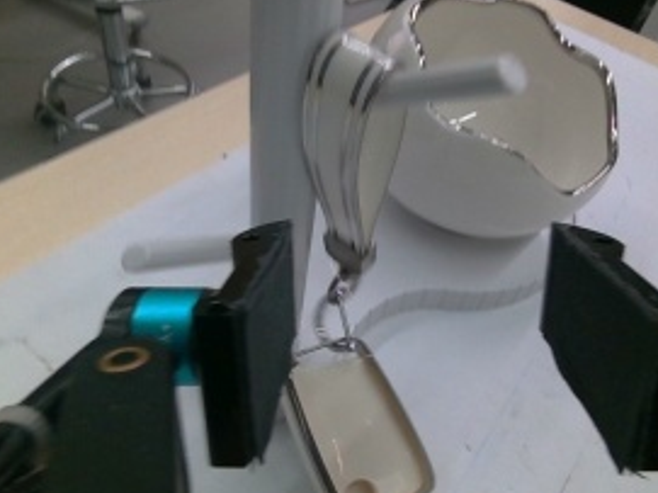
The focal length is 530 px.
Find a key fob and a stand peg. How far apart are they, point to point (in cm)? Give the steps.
Key fob: at (358, 438), depth ≈ 19.4 cm
Stand peg: at (457, 78), depth ≈ 9.9 cm
Offset in the image plane ≈ 10.6 cm
Depth offset = 19.4 - 9.9 = 9.5 cm
Distance = sqrt(offset in the image plane^2 + depth offset^2) = sqrt(10.6^2 + 9.5^2) = 14.2 cm
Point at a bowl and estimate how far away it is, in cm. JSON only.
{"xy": [511, 127], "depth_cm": 30.2}
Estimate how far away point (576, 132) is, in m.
0.284
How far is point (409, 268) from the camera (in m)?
0.259
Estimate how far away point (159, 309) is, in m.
0.080
